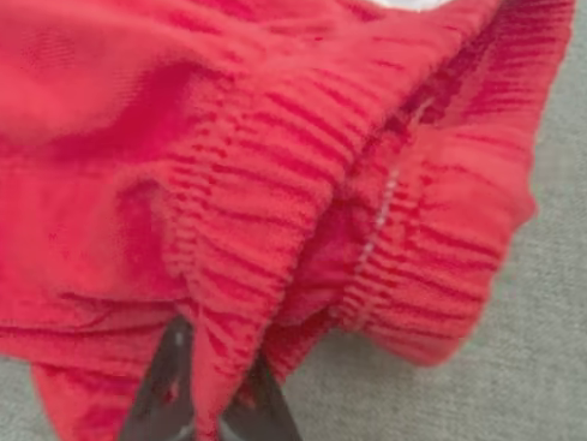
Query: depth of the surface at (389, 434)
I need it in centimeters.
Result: 9.8
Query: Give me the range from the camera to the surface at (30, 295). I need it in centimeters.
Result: 10.0
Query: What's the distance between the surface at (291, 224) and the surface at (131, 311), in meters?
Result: 0.037
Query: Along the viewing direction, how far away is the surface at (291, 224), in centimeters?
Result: 7.9
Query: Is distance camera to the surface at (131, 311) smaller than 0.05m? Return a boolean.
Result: False
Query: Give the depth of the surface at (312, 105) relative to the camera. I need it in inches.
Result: 3.3
